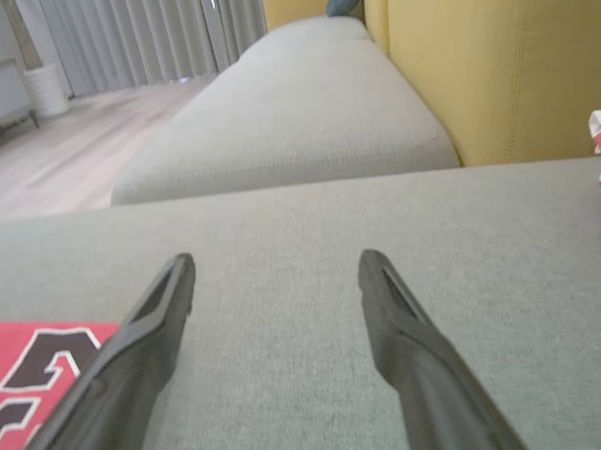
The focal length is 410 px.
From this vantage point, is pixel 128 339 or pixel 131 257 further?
pixel 131 257

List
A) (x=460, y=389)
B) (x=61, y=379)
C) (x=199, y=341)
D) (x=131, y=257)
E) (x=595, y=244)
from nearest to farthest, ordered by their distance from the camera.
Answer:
1. (x=460, y=389)
2. (x=61, y=379)
3. (x=199, y=341)
4. (x=595, y=244)
5. (x=131, y=257)

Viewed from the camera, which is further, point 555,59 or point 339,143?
point 339,143

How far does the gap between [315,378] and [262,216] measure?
0.188 meters

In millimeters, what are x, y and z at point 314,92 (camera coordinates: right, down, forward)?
(26, -257, 804)

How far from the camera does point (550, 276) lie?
246 mm

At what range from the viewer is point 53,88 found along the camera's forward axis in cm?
320.6

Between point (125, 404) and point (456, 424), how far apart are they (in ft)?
0.176

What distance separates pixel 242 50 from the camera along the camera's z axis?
367.2 centimetres

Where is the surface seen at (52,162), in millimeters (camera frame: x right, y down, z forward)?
(-1305, -332, 2068)

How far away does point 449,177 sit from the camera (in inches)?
15.34

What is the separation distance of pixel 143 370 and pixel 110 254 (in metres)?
0.302

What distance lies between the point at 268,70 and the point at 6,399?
3.501ft

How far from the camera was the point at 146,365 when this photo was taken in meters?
0.074

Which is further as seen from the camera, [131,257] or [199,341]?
[131,257]

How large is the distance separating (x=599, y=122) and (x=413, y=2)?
81.4cm

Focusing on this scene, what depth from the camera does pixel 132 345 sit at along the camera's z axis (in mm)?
75

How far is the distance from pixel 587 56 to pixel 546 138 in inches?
3.74

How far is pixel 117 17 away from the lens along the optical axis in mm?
3518

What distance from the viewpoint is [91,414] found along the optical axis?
61 mm

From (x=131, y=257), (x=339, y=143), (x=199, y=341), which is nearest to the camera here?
(x=199, y=341)

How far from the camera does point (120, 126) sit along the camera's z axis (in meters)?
2.511

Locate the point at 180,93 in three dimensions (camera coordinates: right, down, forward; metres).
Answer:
(-0.934, -1.028, 3.150)
